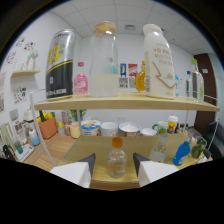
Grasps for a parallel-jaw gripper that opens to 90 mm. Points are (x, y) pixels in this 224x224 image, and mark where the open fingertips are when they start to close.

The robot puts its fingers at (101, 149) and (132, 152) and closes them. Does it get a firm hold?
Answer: Yes

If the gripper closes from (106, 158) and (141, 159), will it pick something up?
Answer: No

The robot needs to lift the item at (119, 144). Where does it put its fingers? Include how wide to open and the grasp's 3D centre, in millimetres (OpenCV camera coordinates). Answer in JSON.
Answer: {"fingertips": [[108, 151], [124, 152]], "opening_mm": 30, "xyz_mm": [9, 74, 152]}

